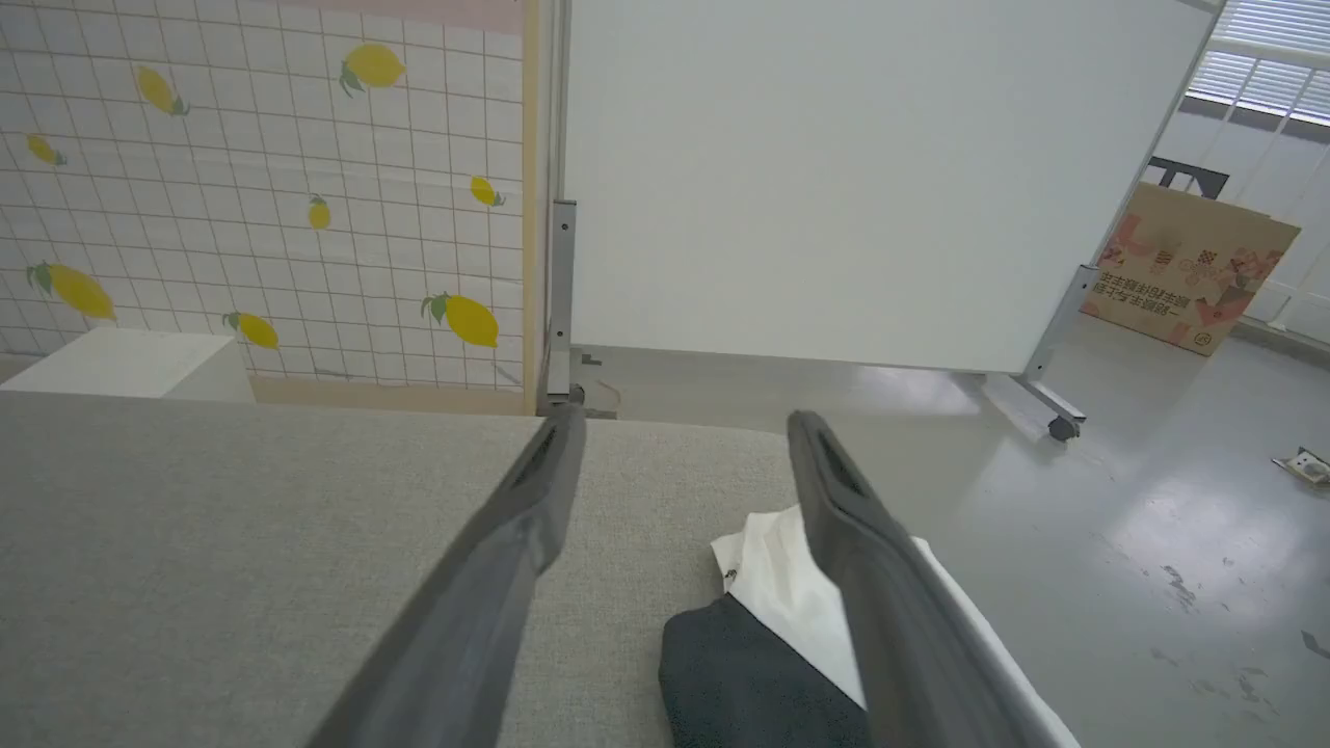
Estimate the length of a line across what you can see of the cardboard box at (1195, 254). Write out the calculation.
True size ≈ 49.1 cm
Endpoints: (1163, 341), (1215, 201)
Size in pixels = √((1215 - 1163)² + (341 - 201)²) = 149 px
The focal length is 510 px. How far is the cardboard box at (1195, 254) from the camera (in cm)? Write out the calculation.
Depth = focal length × true size / size in pixels = 510 × 49.1 / 149 = 168.1 cm
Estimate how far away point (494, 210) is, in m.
0.749
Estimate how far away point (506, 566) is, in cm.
6.8
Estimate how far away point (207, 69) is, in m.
0.621
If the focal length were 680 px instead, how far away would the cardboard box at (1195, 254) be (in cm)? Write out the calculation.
Depth = focal length × true size / size in pixels = 680 × 49.1 / 149 = 224.1 cm
